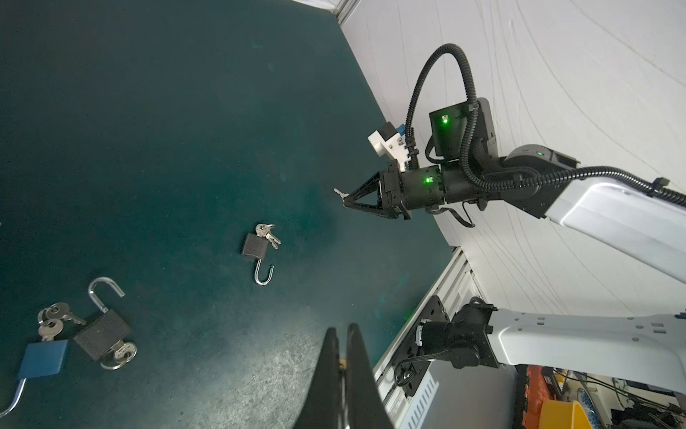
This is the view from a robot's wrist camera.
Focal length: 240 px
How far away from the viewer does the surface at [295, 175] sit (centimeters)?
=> The camera is 42.4 centimeters from the surface at [295, 175].
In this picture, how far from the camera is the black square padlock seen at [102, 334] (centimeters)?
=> 22.4 centimeters.
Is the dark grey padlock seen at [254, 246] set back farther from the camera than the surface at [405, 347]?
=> No
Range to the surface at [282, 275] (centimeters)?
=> About 35.7 centimeters from the camera.
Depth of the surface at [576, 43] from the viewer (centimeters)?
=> The surface at [576, 43] sits about 43.4 centimeters away.
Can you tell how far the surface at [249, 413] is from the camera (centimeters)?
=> 28.3 centimeters, roughly.
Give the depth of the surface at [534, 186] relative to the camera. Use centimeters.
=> Estimated at 24.6 centimeters.
